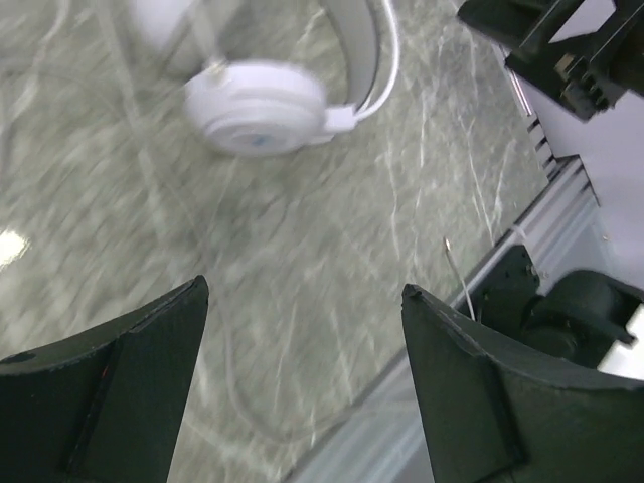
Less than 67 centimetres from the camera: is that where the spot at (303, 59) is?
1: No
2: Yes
2
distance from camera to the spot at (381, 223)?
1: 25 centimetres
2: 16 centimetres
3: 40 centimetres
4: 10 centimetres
3
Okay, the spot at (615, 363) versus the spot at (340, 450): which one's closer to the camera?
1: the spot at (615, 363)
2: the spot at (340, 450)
1
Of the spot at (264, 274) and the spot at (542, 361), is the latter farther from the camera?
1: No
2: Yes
1
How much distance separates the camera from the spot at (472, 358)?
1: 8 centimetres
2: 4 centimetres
1
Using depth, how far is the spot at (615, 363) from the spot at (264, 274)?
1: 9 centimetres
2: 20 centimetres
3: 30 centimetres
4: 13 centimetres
3
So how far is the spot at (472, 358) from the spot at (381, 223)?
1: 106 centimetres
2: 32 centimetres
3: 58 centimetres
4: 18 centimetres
2
